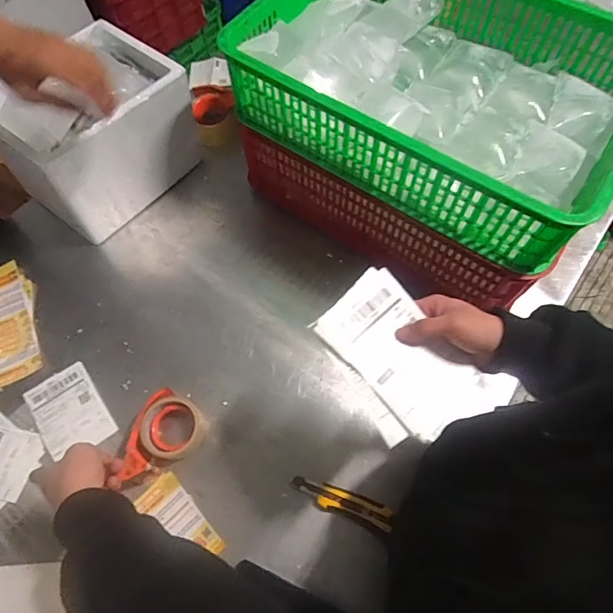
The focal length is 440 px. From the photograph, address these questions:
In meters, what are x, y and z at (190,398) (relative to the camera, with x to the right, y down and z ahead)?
(-0.194, 0.153, 0.741)

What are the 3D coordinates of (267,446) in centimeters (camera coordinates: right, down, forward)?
(-6.4, 22.6, 71.8)

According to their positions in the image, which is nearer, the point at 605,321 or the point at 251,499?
the point at 251,499

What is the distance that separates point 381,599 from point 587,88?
84.3 centimetres

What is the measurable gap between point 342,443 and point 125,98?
2.268 feet

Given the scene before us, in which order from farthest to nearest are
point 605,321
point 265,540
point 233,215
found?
point 605,321 > point 233,215 > point 265,540

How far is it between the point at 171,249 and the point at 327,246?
0.31 meters

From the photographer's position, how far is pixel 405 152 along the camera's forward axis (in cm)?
58.7

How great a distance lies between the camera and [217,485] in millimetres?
687

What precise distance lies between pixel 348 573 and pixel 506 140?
2.268 ft

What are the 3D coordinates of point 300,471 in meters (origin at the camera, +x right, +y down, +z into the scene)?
(-0.009, 0.259, 0.697)

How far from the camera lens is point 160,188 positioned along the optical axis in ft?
3.00

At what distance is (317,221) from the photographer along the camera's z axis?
2.861 feet

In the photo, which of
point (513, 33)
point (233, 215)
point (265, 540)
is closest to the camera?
point (265, 540)

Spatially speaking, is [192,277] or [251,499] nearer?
[251,499]

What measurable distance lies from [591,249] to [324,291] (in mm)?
529

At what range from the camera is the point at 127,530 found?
41.2cm

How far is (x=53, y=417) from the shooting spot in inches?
28.83

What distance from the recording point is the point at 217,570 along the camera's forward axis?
405 millimetres

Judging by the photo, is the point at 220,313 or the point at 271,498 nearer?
the point at 271,498

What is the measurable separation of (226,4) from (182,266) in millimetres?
1770

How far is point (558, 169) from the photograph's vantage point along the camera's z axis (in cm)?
64.8

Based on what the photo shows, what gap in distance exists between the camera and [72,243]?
0.94 meters
